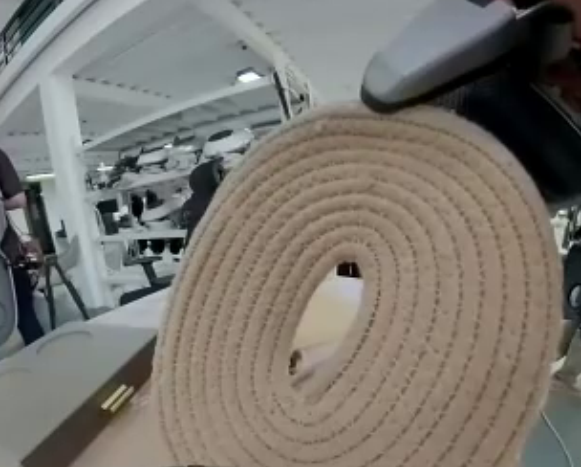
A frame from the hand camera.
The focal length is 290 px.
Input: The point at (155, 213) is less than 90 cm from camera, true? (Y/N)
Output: N
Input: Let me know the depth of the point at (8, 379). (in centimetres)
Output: 18.1 cm
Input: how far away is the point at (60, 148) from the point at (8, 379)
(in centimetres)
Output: 272.4 cm
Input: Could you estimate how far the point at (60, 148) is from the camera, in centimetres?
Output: 209.7 cm
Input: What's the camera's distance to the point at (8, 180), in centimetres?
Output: 97.2 cm
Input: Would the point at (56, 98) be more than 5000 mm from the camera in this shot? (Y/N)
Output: N
